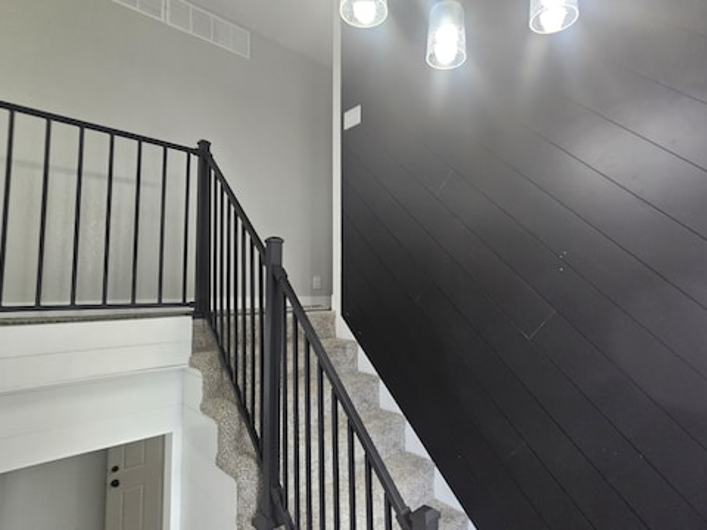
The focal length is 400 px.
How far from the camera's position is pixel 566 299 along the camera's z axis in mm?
1630

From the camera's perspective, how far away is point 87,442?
2.19 metres

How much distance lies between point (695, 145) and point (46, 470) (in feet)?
14.5

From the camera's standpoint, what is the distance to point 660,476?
136 centimetres

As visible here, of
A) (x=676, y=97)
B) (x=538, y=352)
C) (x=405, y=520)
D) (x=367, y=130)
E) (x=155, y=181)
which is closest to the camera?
(x=405, y=520)

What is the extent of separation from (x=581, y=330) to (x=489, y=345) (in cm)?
44

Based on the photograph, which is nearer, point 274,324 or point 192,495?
point 274,324

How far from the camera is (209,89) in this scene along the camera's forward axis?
12.2 ft

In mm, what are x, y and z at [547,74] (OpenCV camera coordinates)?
(888, -870, 1734)

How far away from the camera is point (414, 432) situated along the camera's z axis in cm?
225

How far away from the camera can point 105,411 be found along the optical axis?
2240 millimetres

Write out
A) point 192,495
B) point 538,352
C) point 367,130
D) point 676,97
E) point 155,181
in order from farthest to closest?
point 155,181 → point 367,130 → point 192,495 → point 538,352 → point 676,97

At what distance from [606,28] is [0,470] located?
324cm

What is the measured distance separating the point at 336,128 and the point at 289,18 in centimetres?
157

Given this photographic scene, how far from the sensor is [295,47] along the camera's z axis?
424 centimetres

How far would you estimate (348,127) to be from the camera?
2800mm

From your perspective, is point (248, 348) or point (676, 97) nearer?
point (676, 97)

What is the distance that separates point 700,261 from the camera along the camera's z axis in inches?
50.4

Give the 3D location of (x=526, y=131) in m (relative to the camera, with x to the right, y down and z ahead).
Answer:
(0.82, -0.63, 1.80)

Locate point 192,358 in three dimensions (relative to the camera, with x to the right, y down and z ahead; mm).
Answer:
(-822, 487, 2194)

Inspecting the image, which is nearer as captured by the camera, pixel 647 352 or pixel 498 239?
pixel 647 352

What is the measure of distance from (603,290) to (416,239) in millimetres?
1026

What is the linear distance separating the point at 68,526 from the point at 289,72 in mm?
4383
